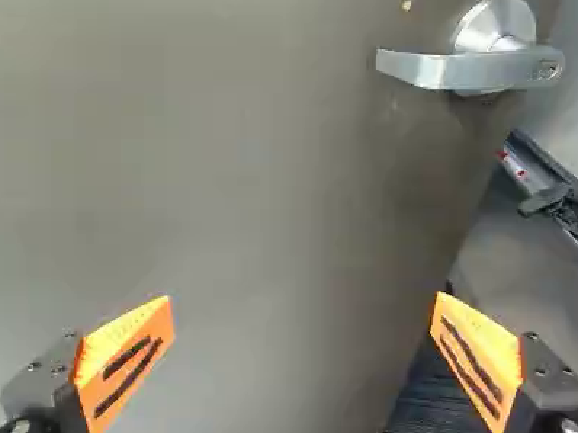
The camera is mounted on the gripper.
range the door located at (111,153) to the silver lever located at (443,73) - 0.263 m
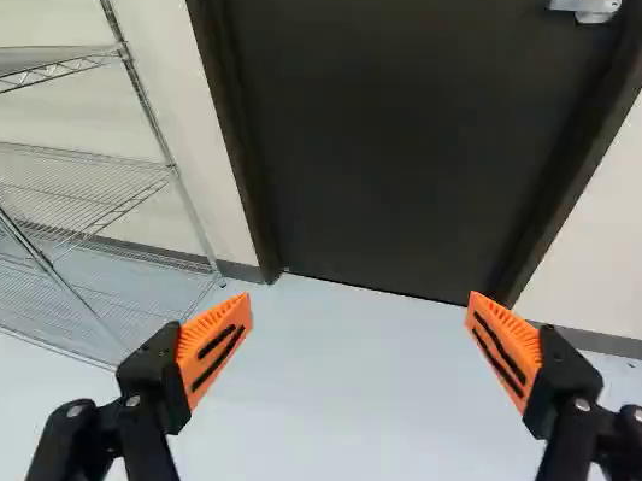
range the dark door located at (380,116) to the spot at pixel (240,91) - 0.420 m
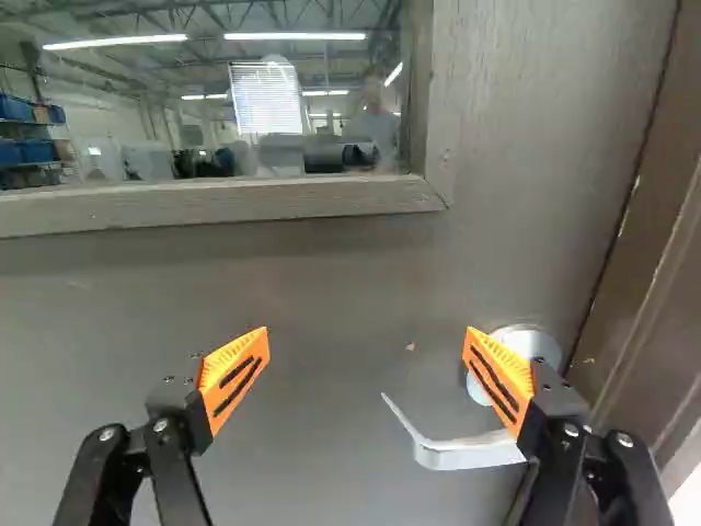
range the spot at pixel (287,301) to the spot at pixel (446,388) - 0.206 m
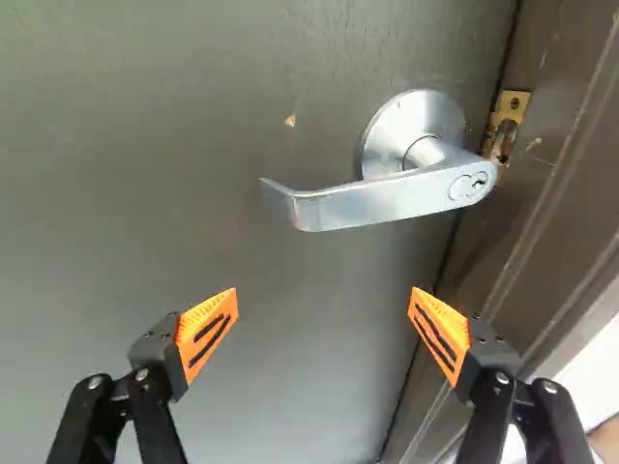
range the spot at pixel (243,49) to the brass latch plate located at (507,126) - 0.185 m
